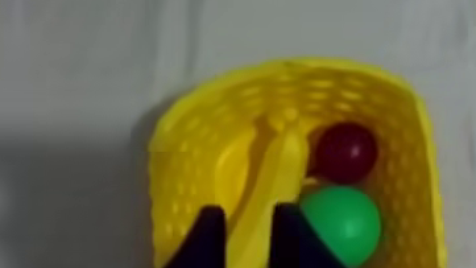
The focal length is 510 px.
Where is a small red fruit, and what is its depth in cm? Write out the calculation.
Location: (346, 153)
Edges: (314, 144), (374, 161)
Size in the image = √((374 − 314)² + (161 − 144)²) = 62 px
Actual size ≈ 4.9 cm
Depth = focal length × actual size ÷ size in the image = 510 × 4.9 ÷ 62 = 40.3 cm
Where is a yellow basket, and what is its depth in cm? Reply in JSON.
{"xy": [189, 144], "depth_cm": 36.7}
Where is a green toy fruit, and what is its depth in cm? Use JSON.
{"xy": [343, 223], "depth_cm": 34.1}
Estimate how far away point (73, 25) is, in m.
0.47
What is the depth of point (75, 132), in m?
0.45
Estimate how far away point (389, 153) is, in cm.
36.2
